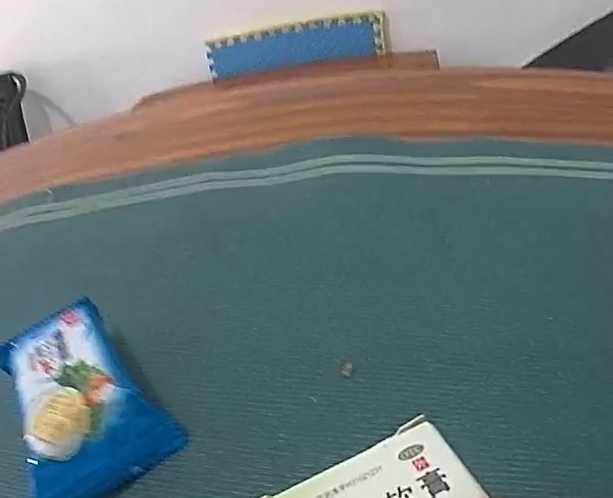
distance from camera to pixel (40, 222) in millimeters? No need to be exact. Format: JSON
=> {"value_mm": 400}
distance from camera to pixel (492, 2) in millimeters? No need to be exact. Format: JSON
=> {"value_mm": 1640}
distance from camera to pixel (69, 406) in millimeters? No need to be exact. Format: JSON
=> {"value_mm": 189}
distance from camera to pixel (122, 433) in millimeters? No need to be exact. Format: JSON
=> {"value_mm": 186}
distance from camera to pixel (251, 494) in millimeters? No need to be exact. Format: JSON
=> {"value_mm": 167}
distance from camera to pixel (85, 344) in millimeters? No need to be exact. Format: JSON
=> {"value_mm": 220}
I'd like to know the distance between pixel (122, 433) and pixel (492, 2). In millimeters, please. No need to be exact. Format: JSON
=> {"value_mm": 1812}
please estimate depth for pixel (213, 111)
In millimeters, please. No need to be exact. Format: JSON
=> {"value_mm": 511}
